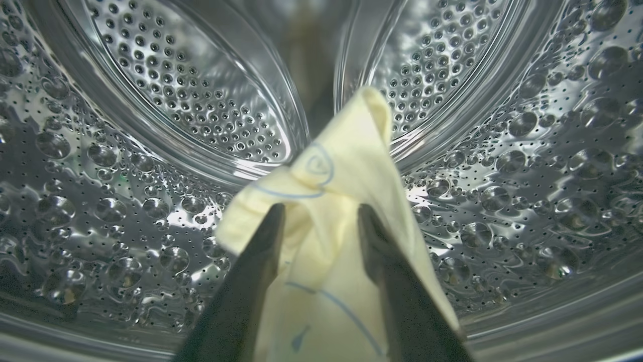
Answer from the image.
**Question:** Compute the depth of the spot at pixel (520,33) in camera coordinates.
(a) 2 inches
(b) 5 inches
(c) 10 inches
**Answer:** c

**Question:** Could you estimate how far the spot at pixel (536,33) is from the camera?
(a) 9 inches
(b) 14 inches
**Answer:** a

